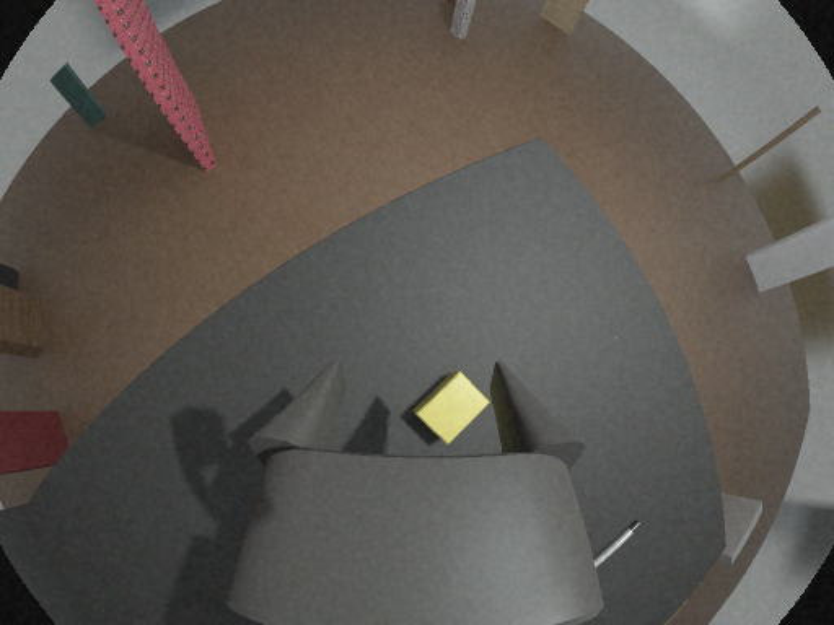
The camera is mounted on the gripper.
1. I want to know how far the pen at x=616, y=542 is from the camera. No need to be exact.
0.18 meters.
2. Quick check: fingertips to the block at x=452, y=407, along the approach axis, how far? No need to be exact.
0.04 meters.
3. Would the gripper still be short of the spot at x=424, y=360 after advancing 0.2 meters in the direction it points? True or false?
False.
